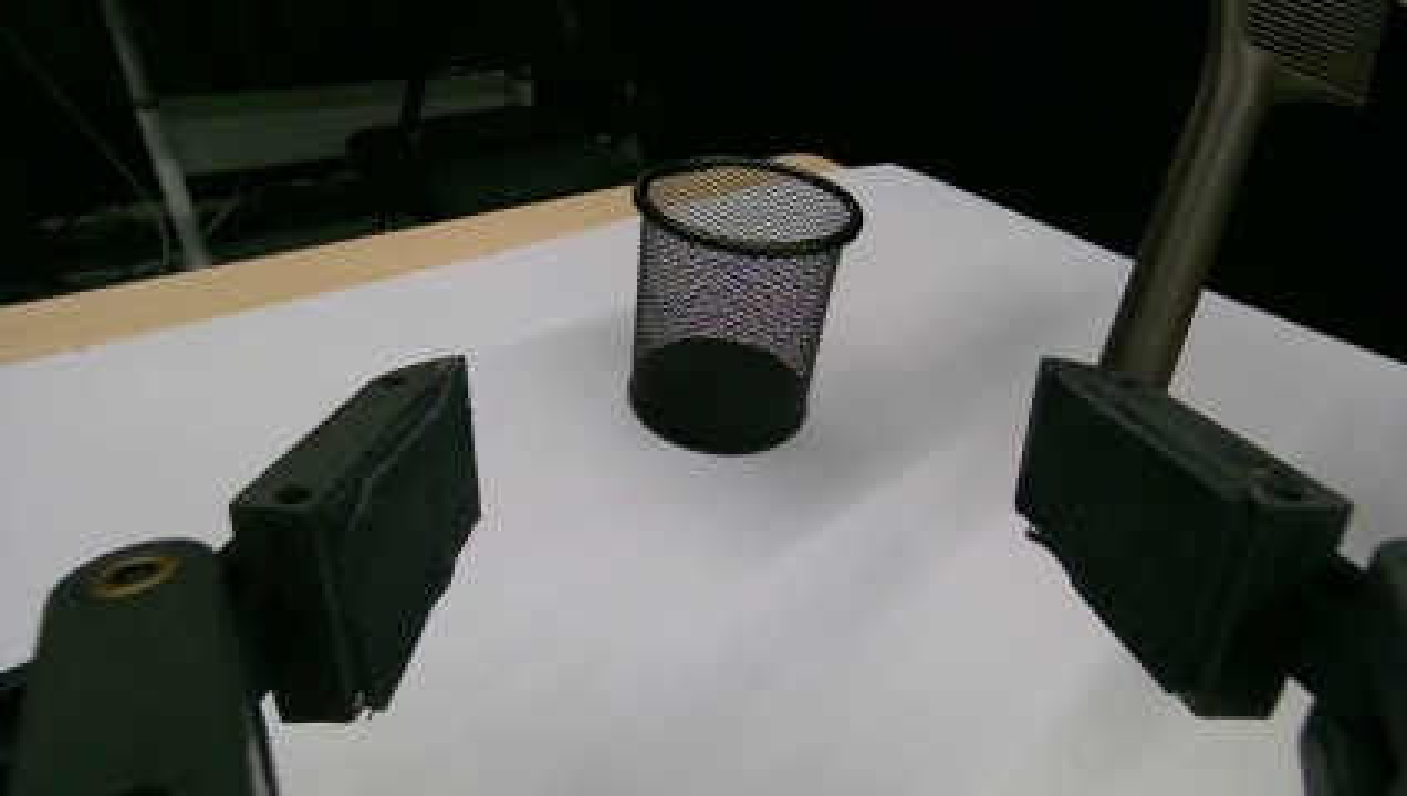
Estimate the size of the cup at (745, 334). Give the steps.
Actual size ≈ 12.4 cm
Endpoints: (743, 453), (749, 161)
Apparent size = √((749 - 743)² + (453 - 161)²) = 292 px
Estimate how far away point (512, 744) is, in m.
0.196
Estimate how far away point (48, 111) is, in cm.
130.9
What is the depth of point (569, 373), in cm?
33.9
